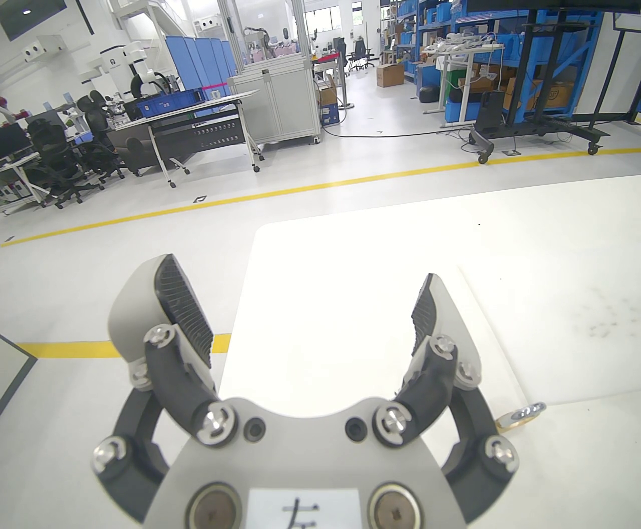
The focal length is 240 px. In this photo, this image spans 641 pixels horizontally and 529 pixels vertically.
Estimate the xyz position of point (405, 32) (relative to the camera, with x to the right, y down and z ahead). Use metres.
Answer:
(1.598, -3.953, 3.807)

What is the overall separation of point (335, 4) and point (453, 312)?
6397 millimetres

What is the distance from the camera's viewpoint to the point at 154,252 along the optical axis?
1789mm

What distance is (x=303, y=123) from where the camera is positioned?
2.826m

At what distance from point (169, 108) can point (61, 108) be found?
2.114m

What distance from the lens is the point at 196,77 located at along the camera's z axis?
341.7 centimetres

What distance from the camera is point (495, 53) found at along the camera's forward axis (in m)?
1.983

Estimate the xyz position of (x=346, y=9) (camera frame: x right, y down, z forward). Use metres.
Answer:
(0.669, -4.864, 4.234)

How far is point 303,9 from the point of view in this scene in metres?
2.252

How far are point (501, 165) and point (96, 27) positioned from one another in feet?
20.124

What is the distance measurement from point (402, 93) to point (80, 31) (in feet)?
18.283

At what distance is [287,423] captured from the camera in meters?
0.060

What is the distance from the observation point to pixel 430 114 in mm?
3036

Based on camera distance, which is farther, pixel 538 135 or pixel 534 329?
pixel 538 135

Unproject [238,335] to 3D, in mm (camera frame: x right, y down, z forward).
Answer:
(-103, 100, 333)

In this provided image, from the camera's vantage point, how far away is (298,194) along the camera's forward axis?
2076mm

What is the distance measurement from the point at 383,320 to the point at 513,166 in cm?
235.1

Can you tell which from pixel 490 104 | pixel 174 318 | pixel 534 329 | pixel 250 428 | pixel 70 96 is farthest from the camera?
pixel 70 96

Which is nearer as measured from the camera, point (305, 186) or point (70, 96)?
point (305, 186)

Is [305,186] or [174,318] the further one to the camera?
[305,186]

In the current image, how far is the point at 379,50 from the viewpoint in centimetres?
473.4

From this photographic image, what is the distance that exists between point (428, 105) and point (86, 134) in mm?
4725

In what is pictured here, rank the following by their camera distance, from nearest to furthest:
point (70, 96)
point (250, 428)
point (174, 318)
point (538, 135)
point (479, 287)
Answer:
point (250, 428)
point (174, 318)
point (479, 287)
point (538, 135)
point (70, 96)
